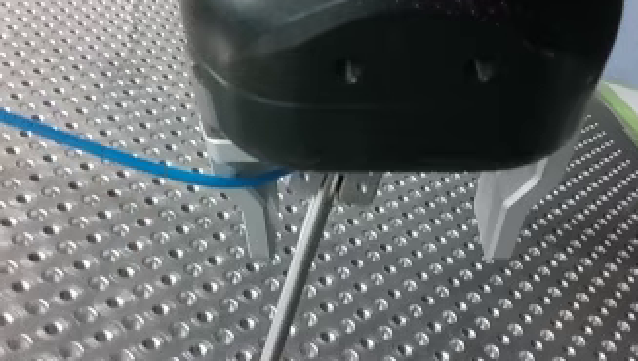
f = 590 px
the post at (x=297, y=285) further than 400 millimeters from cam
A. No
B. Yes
A
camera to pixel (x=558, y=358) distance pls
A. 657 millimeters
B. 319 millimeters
B
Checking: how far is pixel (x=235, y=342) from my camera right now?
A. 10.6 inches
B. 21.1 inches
A
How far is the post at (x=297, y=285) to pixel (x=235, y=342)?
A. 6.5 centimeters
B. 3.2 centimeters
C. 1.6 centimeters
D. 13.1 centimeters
A
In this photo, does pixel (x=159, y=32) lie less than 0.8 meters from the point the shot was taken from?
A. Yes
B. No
A
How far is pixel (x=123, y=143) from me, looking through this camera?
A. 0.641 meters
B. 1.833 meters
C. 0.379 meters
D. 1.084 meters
C
